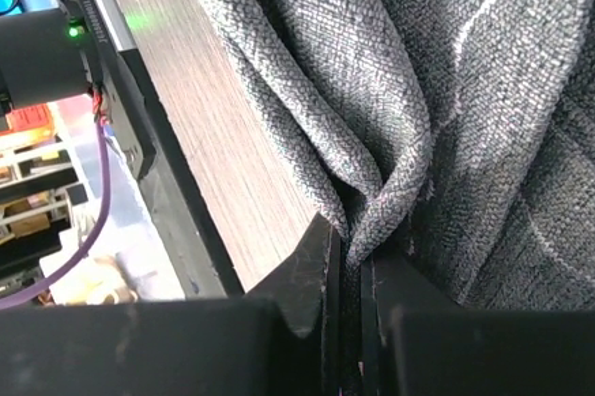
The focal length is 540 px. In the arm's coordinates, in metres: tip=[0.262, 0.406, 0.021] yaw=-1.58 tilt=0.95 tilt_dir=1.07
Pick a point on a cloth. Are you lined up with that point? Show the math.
Cloth: pixel (511, 45)
Where the gripper would land if it went straight down: (374, 213)
Gap right in the picture ≈ 0.045 m
Gap up in the picture ≈ 0.061 m
Picture right, in the arm's axes = (cos(yaw), sin(yaw)) = (cos(-1.58), sin(-1.58)) = (-0.009, -1.000)
Picture up, in the arm's axes = (-sin(yaw), cos(yaw)) = (1.000, -0.009)
Move = gap right · picture right + gap up · picture up = 0.045 · (-0.009, -1.000) + 0.061 · (1.000, -0.009) = (0.061, -0.046) m
New position = tip + move = (0.262, 0.406) + (0.061, -0.046) = (0.323, 0.360) m
Length of the move = √(0.061² + (-0.046)²) = 0.076 m
Lined up (within 0.02 m)? 0.076 ≥ 0.02, so no
